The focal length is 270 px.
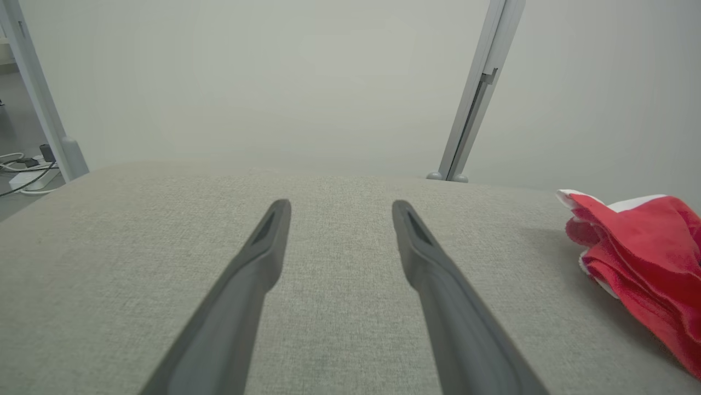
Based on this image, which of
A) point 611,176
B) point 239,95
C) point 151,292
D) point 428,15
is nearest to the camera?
point 151,292

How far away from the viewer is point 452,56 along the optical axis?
56.7 cm

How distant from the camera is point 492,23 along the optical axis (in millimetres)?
536

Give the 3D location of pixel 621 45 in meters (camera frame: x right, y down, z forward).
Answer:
(0.583, -0.307, 0.541)

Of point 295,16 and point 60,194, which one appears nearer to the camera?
point 60,194

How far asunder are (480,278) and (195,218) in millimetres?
276

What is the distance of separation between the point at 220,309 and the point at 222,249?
0.630 ft

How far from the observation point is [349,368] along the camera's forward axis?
0.530 ft

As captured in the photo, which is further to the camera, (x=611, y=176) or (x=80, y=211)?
(x=611, y=176)

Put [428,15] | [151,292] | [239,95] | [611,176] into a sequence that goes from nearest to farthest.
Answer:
[151,292]
[428,15]
[239,95]
[611,176]

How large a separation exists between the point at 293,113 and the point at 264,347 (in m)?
0.56

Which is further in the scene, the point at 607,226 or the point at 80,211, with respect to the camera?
the point at 80,211

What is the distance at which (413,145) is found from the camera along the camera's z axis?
0.67 metres

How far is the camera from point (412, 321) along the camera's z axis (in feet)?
0.62

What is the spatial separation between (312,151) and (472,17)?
45.2cm

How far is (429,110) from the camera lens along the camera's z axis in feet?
2.06

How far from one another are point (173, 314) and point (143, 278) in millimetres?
46

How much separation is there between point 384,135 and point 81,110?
0.77 m

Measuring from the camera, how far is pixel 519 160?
689 mm

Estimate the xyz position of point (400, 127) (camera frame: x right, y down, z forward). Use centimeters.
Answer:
(12.3, -15.1, 65.0)

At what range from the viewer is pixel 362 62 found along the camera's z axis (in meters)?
0.58

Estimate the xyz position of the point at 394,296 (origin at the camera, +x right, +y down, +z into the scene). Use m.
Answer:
(0.034, 0.083, 0.206)

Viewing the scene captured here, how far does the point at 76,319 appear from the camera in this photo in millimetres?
169
